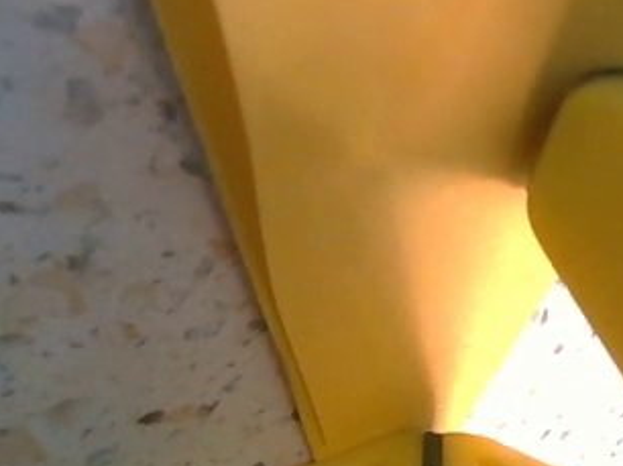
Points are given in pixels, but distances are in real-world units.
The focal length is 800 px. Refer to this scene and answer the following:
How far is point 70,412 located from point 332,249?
2.3 cm

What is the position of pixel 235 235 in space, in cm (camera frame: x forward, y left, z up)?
(6.2, 0.6, 0.0)

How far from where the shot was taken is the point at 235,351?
2.72 inches

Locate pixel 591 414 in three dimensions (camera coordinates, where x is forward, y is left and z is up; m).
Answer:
(0.123, -0.045, -0.029)

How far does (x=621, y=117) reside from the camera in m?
0.062

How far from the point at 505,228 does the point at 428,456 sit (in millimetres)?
25

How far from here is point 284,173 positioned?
0.195 feet

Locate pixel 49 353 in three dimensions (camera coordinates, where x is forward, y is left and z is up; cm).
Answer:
(5.9, 1.8, -0.8)

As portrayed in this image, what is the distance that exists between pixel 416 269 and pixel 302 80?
27mm

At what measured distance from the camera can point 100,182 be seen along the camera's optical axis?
0.176ft

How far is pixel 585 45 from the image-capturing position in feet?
0.232

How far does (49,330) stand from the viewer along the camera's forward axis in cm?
5.8

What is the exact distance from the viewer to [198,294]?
6.3cm

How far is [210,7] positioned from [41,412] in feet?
0.105

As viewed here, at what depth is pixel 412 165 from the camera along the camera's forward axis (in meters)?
0.067

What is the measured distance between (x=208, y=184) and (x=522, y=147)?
0.032 metres

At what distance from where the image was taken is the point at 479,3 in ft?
0.198

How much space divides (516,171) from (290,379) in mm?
29
